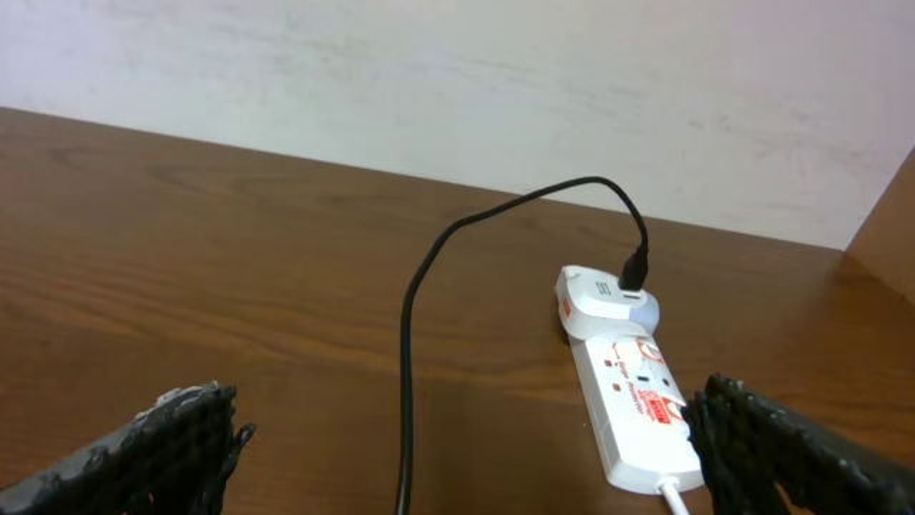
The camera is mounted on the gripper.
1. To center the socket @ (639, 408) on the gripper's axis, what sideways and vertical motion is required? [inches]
Go 5 inches right and 5 inches down.
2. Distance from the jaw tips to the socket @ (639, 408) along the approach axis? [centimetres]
That'd be 16 centimetres.
